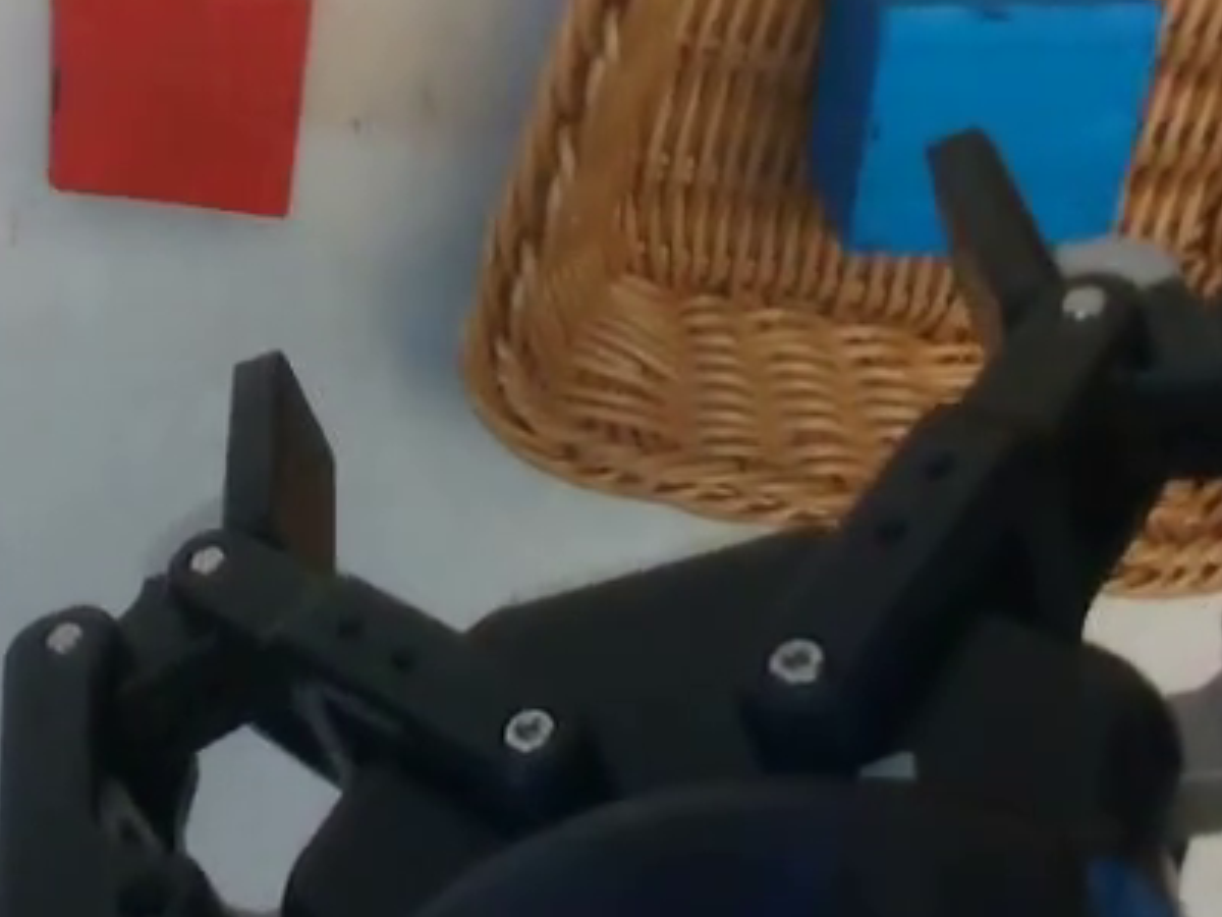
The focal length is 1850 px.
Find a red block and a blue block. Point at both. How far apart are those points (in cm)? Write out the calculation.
Red block: pixel (181, 44), depth ≈ 35.5 cm
Blue block: pixel (979, 84), depth ≈ 34.1 cm
Offset across the image ≈ 14.7 cm
Depth offset = 35.5 − 34.1 = 1.4 cm
Total distance = √(offset across the image² + depth offset²) = √(14.7² + 1.4²) = 14.8 cm
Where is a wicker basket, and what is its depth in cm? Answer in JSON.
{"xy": [594, 236], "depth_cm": 40.0}
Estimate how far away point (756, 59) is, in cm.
39.3
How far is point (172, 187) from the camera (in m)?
0.37
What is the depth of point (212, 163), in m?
0.37
